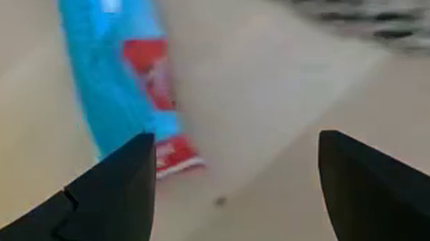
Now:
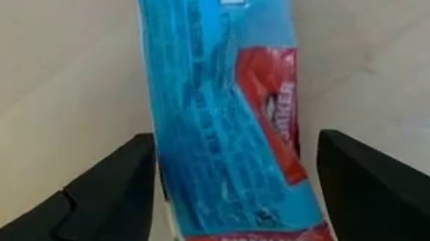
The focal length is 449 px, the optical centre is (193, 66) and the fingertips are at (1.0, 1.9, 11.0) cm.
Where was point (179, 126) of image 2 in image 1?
[90, 92]
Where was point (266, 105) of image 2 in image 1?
[144, 75]
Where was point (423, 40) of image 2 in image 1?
[247, 34]
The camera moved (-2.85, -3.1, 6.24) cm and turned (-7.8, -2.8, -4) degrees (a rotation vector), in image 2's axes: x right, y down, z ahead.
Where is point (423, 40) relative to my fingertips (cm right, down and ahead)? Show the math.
In image 1: (247, 34)
Lens distortion: small
Without the rotation = (247, 34) rotated by (7.8, 2.8, 4) degrees = (275, -24)
Parallax in x = 275 - 423 = -148 px
Pixels from centre = 275 - 193 = 82 px
Depth = (focal length * move right - pixels from centre * move ahead) / parallax = (449 * (-2.85) - 82 * 6.24) / (-148) = (-1279.65 - 511.68) / (-148) = -1791.33 / (-148) = 12.1 cm
Right of the camera = (x - centre x) * depth / focal length = (423 - 193) * 12.1 / 449 = 6.2 cm
Down from the camera = (y - centre y) * depth / focal length = (40 - 66) * 12.1 / 449 = -0.7 cm
From the fingertips = (right, down, depth) - fingertips = (6.2, -0.7, 12.1) - (1.0, 1.9, 11.0) = (5.2, -2.6, 1.1) cm
Between the fingers? no
